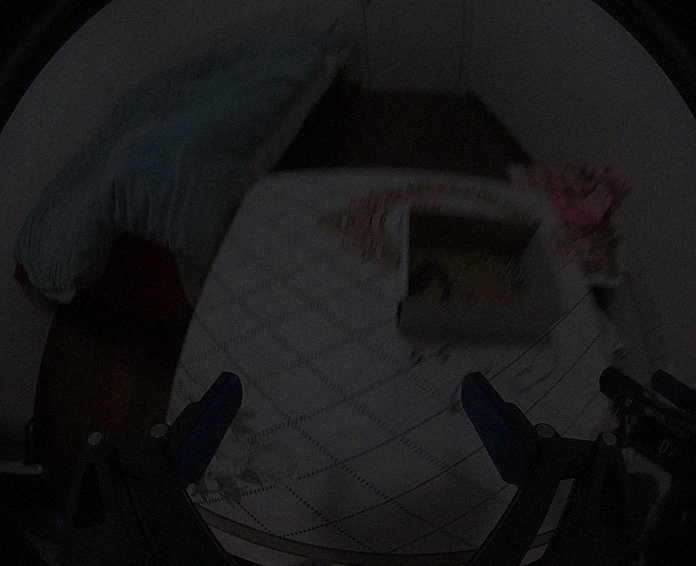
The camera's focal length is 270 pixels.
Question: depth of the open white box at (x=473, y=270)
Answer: The open white box at (x=473, y=270) sits about 315 mm away.

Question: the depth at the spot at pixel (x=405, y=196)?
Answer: Looks like 396 mm.

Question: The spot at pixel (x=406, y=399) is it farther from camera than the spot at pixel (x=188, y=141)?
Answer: No.

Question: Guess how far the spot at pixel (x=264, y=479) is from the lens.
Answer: The camera is 215 mm from the spot at pixel (x=264, y=479).

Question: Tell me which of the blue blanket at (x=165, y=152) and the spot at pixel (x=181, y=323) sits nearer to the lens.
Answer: Looks like the blue blanket at (x=165, y=152).

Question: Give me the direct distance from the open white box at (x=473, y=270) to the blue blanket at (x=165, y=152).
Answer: Just about 493 mm.

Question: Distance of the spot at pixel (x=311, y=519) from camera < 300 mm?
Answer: Yes.

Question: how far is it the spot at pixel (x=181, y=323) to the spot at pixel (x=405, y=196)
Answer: 559 mm or so.

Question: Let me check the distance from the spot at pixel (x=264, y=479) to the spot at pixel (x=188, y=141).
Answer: About 479 mm, straight-line.

